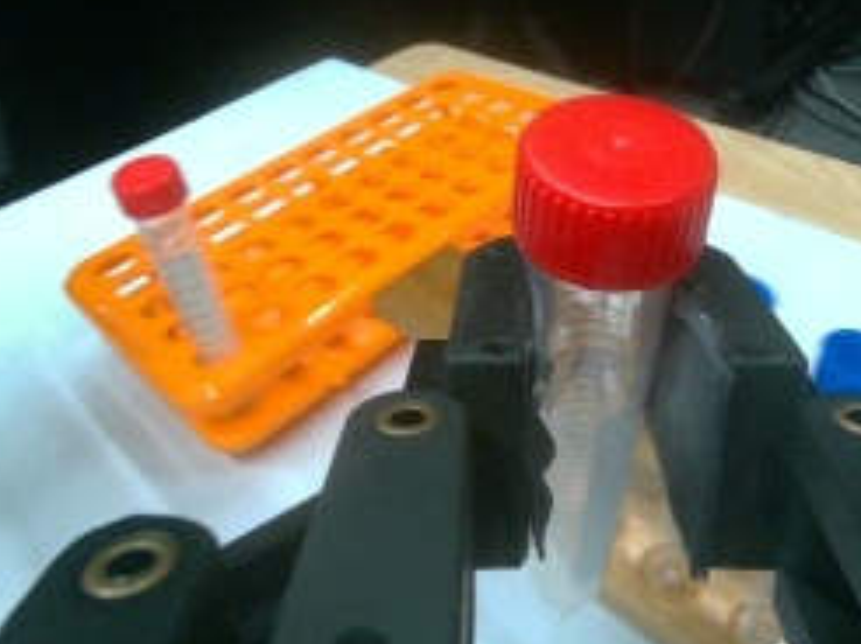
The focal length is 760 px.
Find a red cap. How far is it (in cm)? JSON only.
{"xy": [617, 166], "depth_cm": 6.7}
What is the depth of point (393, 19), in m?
1.539
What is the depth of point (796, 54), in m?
1.725
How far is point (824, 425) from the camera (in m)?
0.065
